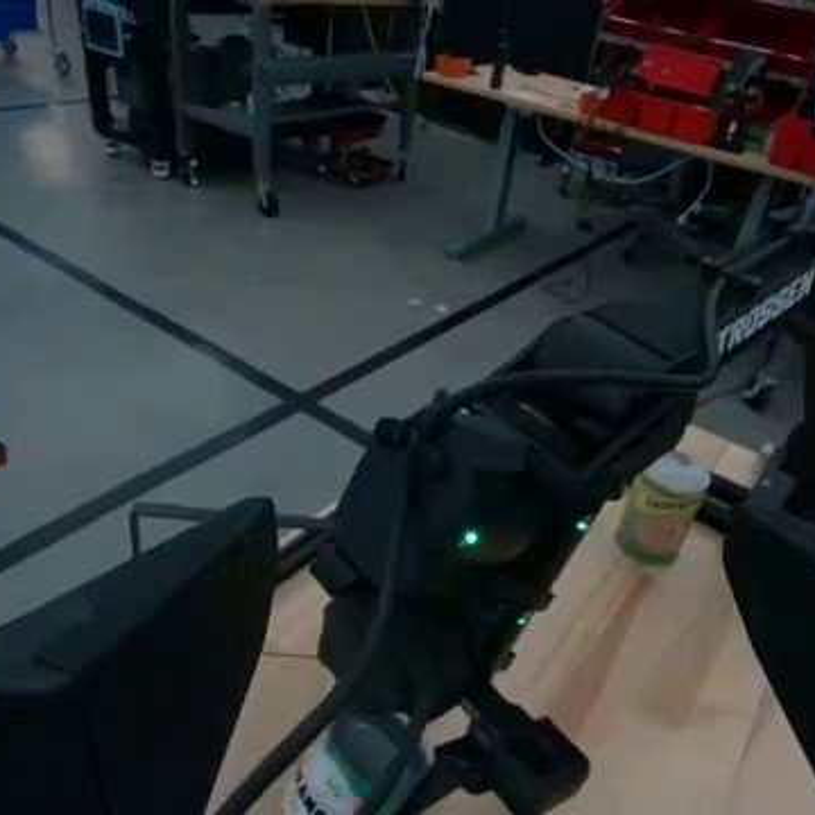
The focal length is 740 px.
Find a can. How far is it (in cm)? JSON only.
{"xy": [666, 490], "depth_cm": 69.8}
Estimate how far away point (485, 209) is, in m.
4.338
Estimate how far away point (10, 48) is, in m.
5.130
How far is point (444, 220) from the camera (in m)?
4.048
